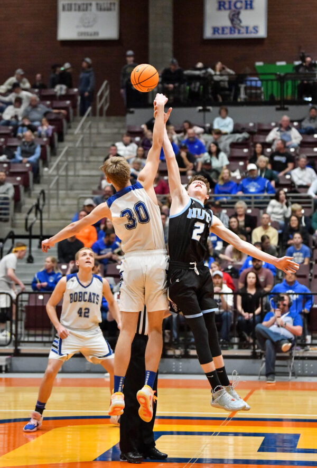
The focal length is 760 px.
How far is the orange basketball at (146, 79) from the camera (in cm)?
692.6
